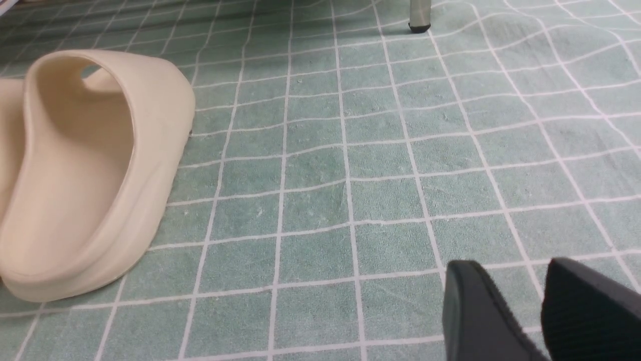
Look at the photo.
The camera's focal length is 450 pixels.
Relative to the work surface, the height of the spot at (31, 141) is 7 cm.
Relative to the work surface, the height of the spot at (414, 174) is 0 cm.
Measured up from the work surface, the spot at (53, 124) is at 7 cm.
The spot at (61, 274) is 4 cm above the work surface.
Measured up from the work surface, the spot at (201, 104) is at 0 cm.
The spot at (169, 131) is 4 cm above the work surface.
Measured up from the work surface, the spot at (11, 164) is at 5 cm.
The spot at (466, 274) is 14 cm above the work surface.
